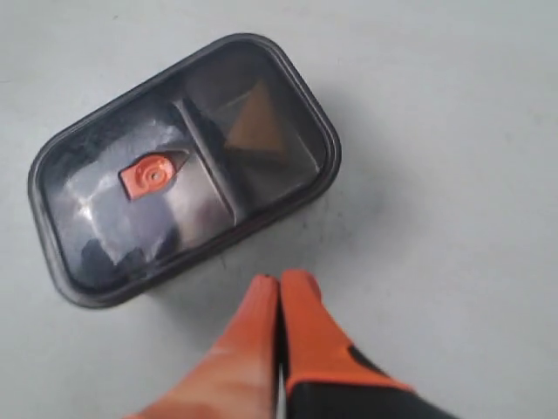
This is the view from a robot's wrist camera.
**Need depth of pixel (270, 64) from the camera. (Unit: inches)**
The camera is 12 inches from pixel (270, 64).

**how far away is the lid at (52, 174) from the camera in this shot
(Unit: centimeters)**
Roughly 32 centimeters from the viewpoint.

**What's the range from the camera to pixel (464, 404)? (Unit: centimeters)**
30 centimeters.

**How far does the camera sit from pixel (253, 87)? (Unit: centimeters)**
It's about 31 centimeters away.

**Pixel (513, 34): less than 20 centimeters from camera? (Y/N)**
N

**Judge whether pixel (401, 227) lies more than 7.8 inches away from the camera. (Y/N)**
Y

